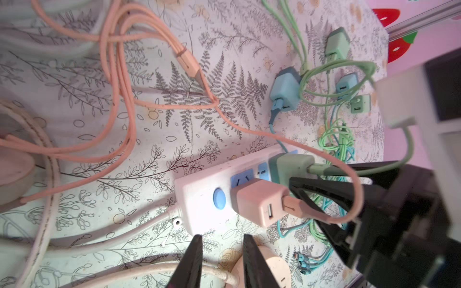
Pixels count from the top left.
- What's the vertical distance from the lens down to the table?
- 17cm.
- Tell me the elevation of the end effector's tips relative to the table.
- 9cm.
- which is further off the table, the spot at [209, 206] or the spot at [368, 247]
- The spot at [368, 247].
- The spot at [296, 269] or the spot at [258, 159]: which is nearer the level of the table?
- The spot at [296, 269].
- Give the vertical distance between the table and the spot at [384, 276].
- 14cm.
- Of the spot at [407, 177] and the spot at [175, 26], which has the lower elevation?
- The spot at [175, 26].
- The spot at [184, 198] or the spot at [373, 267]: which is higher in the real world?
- The spot at [373, 267].
